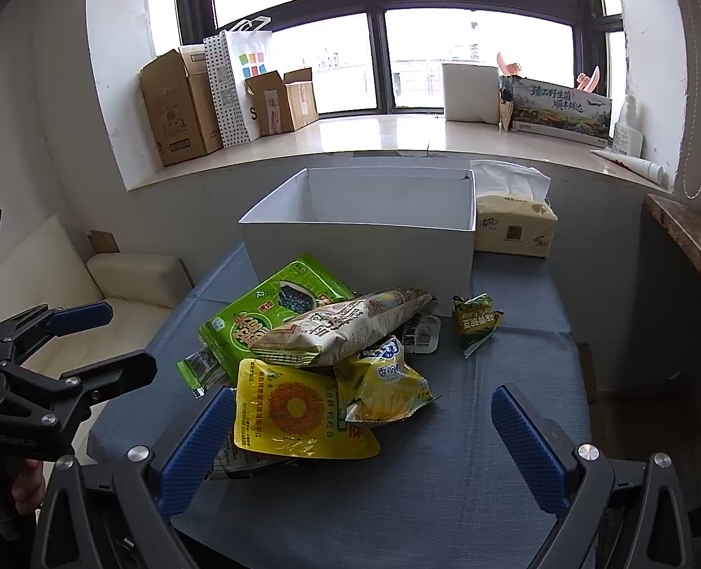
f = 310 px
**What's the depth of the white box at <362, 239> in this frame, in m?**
Around 0.329 m.

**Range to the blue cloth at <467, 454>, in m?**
Looks like 0.226 m.

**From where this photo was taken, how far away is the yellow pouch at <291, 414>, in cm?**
Roughly 23.5 cm.

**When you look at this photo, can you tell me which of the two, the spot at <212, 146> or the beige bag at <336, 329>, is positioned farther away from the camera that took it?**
The spot at <212, 146> lies farther out.

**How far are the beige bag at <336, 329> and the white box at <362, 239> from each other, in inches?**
About 5.2 in.

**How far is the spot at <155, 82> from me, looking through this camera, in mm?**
About 687 mm.

